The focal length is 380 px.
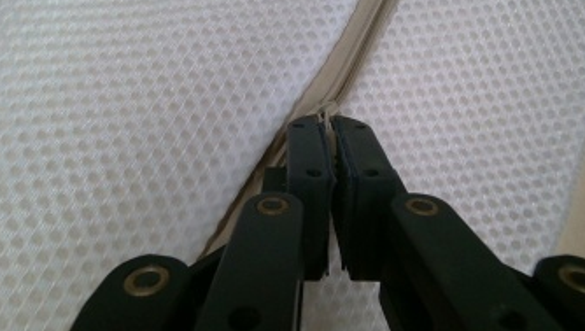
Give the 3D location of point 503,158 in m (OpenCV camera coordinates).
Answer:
(0.064, -0.002, 0.114)

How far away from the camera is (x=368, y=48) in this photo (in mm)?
118

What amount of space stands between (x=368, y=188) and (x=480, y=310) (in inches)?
1.27

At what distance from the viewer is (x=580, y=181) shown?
0.390 feet

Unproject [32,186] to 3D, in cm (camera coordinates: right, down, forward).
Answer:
(-7.1, 0.6, 10.5)

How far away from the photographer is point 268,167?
0.317ft

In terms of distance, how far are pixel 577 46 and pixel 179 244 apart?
144 millimetres

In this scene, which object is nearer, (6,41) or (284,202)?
(284,202)

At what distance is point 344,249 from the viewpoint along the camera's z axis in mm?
84

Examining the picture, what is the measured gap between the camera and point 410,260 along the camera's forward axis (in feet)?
0.208

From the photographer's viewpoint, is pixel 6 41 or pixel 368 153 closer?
pixel 368 153

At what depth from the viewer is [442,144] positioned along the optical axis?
109 millimetres

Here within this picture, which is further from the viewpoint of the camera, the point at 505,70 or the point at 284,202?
the point at 505,70

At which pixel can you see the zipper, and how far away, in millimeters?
[375,18], 120 millimeters

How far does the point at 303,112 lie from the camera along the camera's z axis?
11.2 centimetres

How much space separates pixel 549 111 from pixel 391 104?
5.3 cm

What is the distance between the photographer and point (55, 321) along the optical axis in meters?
0.098

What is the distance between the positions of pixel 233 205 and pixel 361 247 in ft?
0.127
